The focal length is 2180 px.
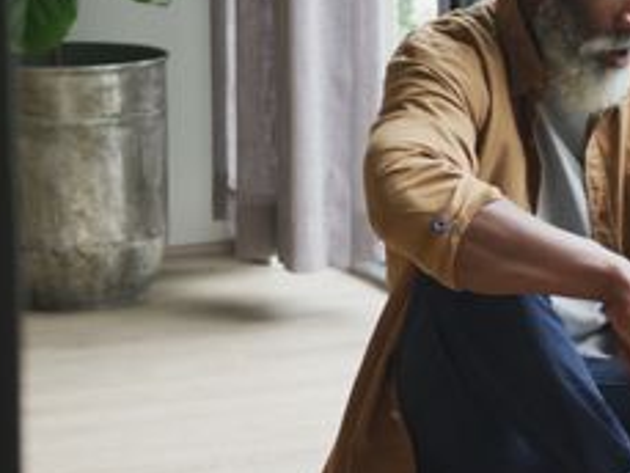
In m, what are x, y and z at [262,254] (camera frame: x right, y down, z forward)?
(-0.11, 0.04, 4.68)

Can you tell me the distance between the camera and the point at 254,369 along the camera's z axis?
12.8ft

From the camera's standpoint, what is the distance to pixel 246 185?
4.62 m

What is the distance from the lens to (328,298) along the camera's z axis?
14.7 feet

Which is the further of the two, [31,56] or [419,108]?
[31,56]

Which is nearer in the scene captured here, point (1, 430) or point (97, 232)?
point (1, 430)

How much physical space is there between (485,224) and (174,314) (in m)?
2.02

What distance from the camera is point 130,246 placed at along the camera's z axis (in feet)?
14.6

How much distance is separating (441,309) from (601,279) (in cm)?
29

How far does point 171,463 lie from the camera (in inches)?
132

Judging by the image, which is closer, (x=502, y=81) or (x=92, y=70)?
(x=502, y=81)

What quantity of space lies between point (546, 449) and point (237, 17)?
214 centimetres

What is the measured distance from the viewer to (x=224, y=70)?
4.75m

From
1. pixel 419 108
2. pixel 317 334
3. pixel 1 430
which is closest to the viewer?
pixel 1 430

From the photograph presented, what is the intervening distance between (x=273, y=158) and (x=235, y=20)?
0.30m

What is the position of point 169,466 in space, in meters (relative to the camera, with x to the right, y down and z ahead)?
(-0.22, 0.35, 3.33)

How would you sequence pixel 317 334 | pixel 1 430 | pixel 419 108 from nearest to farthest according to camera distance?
pixel 1 430 → pixel 419 108 → pixel 317 334

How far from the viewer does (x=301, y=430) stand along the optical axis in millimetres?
3504

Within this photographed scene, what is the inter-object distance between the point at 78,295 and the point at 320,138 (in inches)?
22.8

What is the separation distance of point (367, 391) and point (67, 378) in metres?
1.24

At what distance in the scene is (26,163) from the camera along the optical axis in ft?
14.3

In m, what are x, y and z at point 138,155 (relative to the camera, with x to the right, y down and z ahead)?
(-0.35, -0.16, 4.45)

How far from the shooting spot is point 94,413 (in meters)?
3.64
